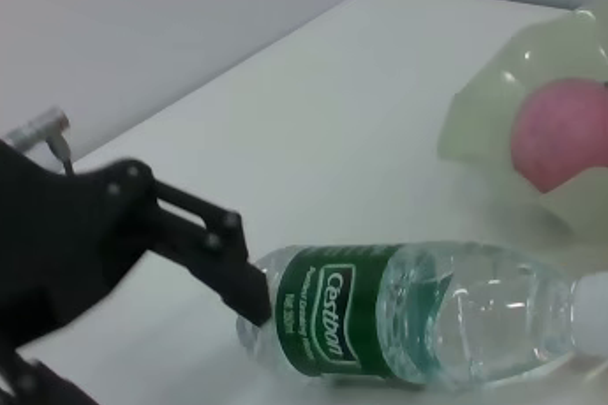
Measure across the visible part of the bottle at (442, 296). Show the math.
True size ≈ 6.0 cm
Edge pixels: (442, 242), (442, 388)
Apparent size = 388 - 242 = 146 px
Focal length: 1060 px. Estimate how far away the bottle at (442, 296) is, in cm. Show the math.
Distance = focal length × true size / apparent size = 1060 × 6.0 / 146 = 43.6 cm
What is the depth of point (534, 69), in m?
0.574
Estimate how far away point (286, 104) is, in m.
0.795
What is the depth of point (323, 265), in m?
0.454
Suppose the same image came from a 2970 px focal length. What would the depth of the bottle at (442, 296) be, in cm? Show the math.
Distance = focal length × true size / apparent size = 2970 × 6.0 / 146 = 122.1 cm
